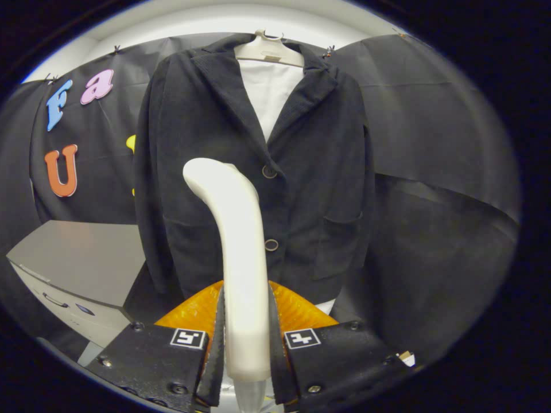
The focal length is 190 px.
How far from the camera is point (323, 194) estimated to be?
0.28 metres

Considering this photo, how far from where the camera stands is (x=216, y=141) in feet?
0.73

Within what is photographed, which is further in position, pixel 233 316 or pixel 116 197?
pixel 116 197

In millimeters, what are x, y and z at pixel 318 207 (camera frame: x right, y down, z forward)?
(68, 1, 284)

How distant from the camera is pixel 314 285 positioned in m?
0.32

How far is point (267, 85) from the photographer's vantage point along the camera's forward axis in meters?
0.23

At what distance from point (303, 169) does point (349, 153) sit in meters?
0.09

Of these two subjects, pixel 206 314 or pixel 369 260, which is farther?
pixel 369 260

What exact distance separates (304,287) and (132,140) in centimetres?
79.1

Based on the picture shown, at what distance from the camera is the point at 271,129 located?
245mm

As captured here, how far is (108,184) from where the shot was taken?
0.54m

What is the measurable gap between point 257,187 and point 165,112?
191 millimetres

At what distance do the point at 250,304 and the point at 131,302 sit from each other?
0.25 metres

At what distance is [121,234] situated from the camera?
346 mm

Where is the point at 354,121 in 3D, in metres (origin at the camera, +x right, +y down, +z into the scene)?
(0.147, -0.171, 0.273)

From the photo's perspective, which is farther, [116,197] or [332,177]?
[116,197]

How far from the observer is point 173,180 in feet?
0.74

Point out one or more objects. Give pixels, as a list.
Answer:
- pale hanger (270, 50)
